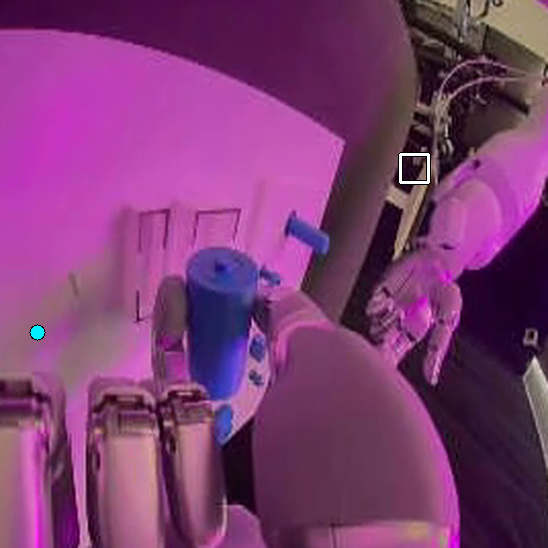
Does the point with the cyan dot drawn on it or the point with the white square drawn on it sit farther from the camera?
The point with the white square drawn on it
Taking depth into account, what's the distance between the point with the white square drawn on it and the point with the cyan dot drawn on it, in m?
1.820 metres
